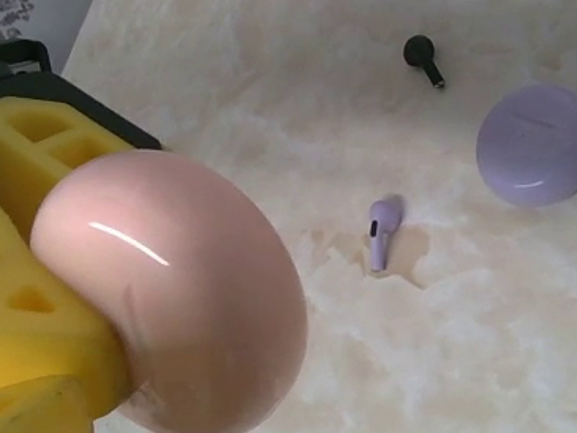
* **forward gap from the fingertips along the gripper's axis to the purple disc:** 6 inches.
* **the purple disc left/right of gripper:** Right.
